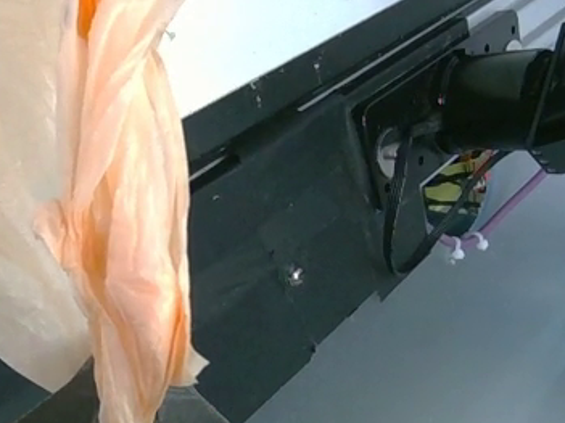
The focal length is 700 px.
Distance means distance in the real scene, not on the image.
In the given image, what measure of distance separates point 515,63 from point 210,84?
0.205 meters

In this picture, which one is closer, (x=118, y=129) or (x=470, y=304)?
(x=118, y=129)

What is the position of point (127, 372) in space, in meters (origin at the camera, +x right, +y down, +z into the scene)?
(-0.023, 0.025, 0.103)

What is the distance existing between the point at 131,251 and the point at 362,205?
0.352 m

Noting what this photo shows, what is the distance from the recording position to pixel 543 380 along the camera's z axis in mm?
695

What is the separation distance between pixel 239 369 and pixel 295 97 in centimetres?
15.3

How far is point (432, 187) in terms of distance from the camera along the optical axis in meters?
0.497

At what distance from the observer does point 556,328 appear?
0.701 m

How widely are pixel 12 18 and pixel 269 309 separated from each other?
0.216 metres

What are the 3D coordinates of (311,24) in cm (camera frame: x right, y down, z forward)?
(1.4, -10.3, 40.2)

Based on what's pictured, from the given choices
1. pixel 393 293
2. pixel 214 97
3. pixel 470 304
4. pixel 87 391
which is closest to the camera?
pixel 87 391

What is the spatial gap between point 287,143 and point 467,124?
13.7 centimetres

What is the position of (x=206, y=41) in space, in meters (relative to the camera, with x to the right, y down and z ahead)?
(-0.038, -0.082, 0.344)

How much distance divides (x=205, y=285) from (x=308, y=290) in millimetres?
81

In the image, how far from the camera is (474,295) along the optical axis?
1.875 feet

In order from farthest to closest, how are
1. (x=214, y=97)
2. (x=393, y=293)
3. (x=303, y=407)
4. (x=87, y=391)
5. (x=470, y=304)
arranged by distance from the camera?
(x=470, y=304), (x=393, y=293), (x=303, y=407), (x=214, y=97), (x=87, y=391)

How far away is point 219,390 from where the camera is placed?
0.366 m

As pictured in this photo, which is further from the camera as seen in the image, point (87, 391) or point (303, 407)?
point (303, 407)

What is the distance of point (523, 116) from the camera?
44.2 centimetres

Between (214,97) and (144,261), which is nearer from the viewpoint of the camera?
(144,261)

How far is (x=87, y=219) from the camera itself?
0.347 ft

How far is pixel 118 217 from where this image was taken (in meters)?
0.105

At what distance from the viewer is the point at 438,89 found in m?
0.477
